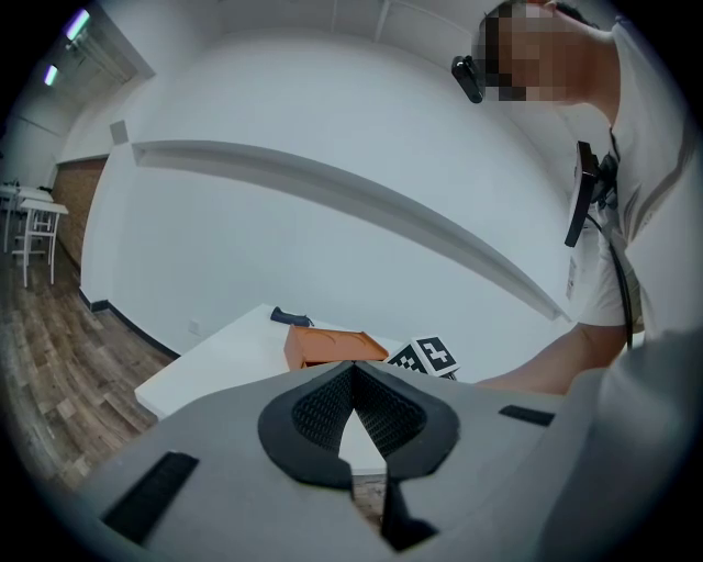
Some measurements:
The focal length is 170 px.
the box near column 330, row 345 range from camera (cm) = 41
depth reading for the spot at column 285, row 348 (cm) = 41
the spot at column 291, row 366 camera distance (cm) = 34
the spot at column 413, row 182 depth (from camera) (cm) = 79
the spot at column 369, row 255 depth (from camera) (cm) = 96
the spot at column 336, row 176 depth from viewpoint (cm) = 81
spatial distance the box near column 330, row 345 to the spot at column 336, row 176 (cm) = 84
